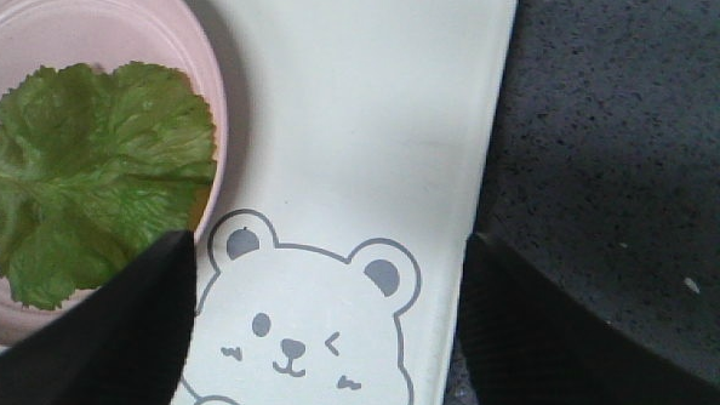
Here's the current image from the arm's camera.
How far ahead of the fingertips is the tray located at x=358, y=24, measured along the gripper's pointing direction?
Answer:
approx. 18.7 cm
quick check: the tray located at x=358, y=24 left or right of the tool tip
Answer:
right
